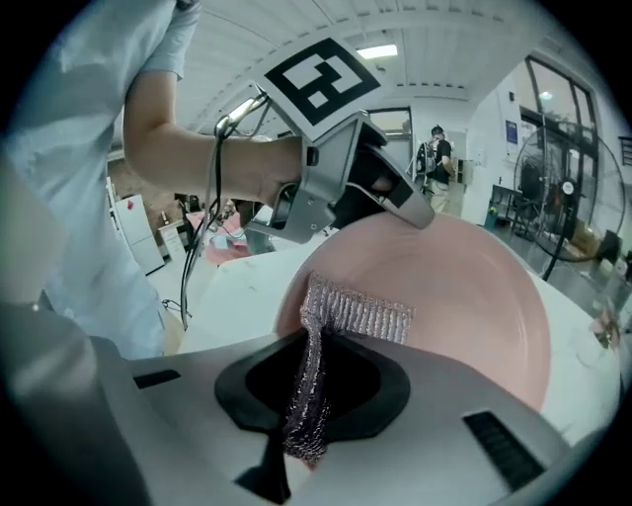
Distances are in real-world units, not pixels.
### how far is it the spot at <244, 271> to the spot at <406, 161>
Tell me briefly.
About 372.5 cm apart.

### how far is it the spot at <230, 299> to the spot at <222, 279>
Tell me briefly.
About 6.8 cm apart.

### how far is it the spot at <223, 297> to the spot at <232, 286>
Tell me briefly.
About 3.0 cm apart.

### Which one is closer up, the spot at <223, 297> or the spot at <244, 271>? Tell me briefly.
The spot at <223, 297> is nearer.

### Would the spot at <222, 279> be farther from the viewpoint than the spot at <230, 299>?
yes

